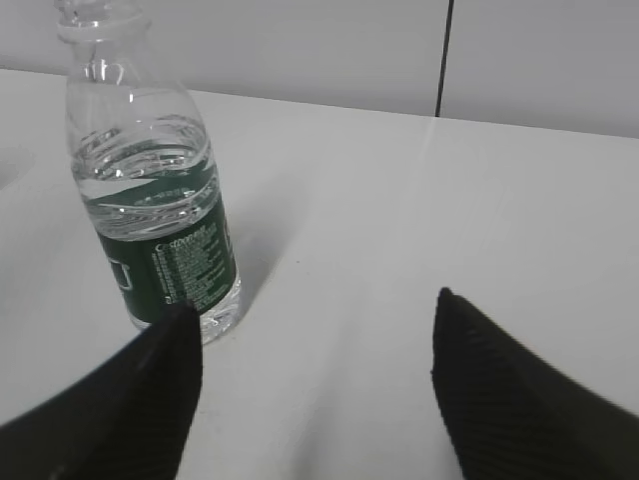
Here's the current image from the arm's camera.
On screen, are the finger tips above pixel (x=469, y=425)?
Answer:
Yes.
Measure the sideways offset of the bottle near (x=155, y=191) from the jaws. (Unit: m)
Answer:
0.064 m to the left.
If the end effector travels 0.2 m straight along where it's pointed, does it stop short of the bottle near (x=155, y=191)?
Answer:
No.
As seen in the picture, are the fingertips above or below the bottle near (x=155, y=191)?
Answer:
Below.
